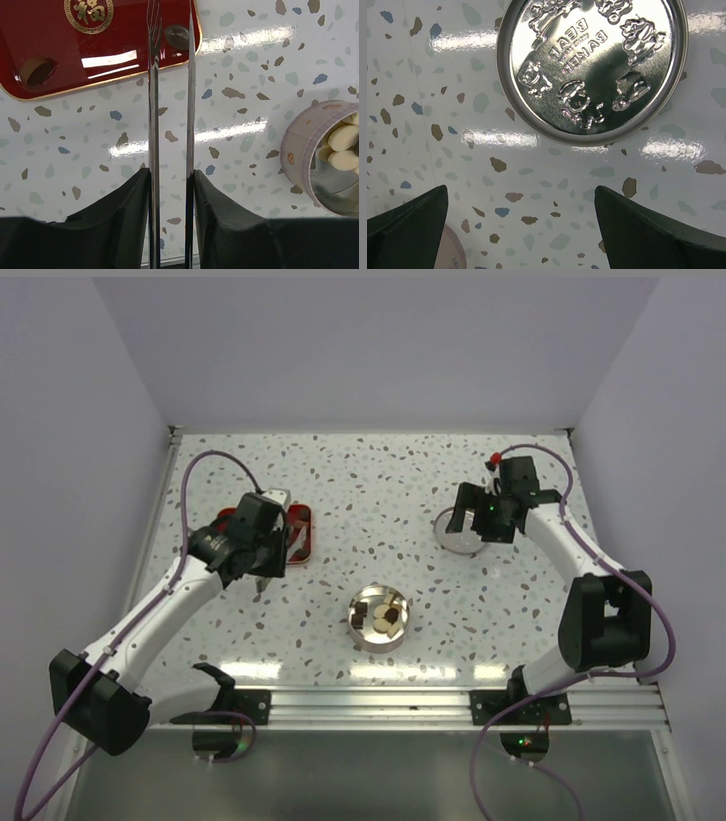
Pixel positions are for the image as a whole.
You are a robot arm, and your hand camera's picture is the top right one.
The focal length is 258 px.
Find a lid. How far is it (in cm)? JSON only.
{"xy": [590, 69], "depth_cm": 20.2}
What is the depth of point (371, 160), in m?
0.333
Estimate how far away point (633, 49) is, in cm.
18.7
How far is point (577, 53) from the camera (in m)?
0.201
